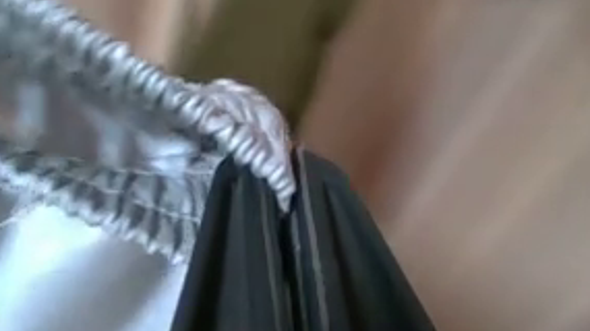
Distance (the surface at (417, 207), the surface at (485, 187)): 10.1 centimetres
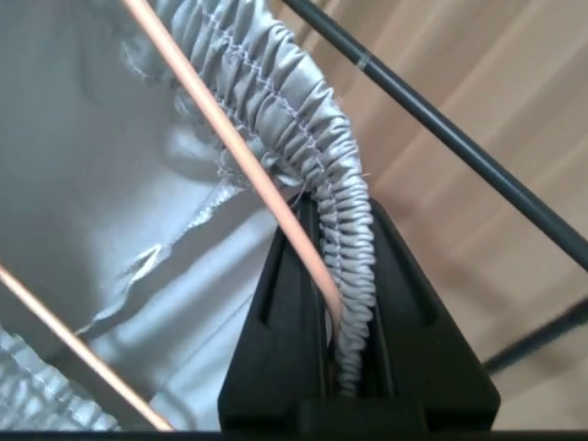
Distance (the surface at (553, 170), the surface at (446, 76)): 21.3 centimetres
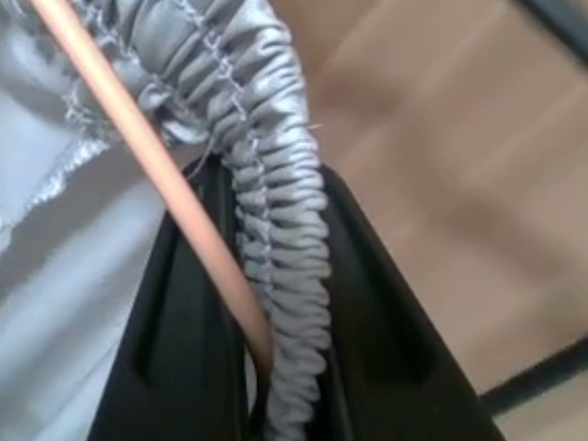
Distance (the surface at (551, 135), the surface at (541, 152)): 1.9 centimetres
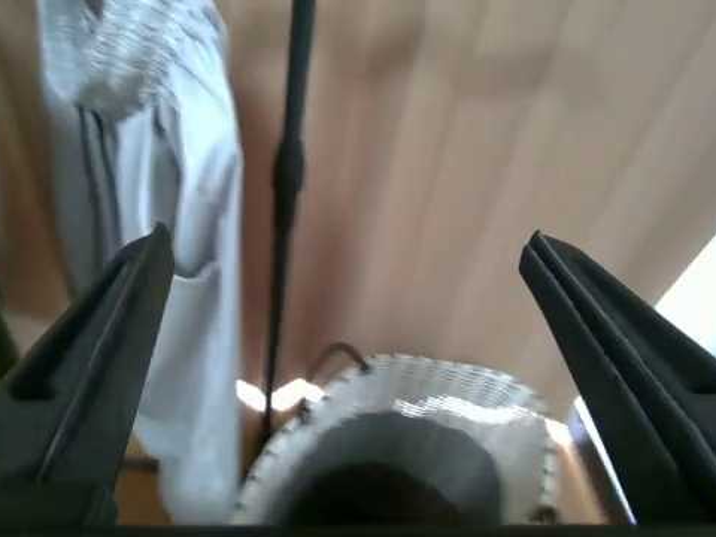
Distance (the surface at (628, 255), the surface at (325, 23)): 68.2 centimetres
